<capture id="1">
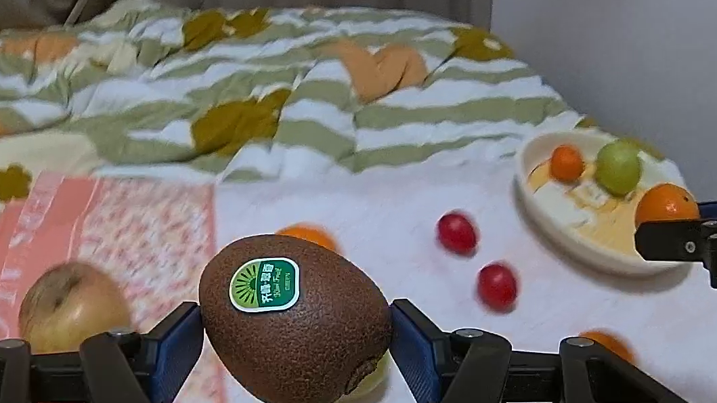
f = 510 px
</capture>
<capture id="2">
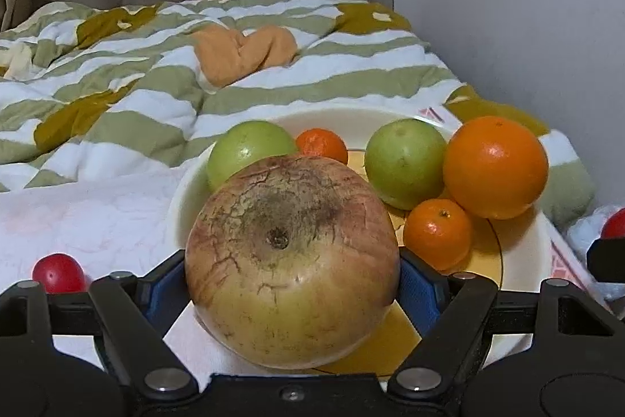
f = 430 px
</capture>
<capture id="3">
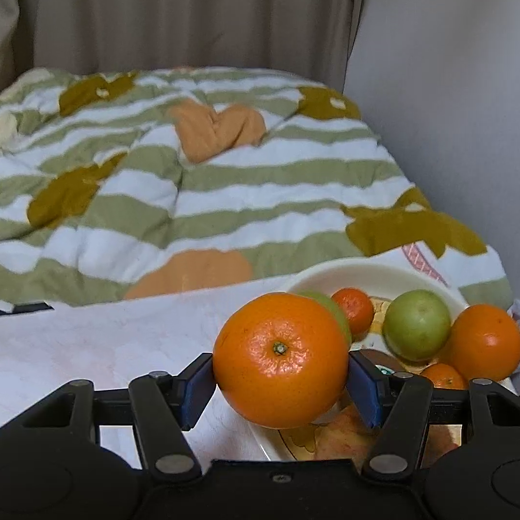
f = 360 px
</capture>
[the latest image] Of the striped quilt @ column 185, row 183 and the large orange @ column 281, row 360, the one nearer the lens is the large orange.
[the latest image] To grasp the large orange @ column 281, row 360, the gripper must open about 0.053 metres.
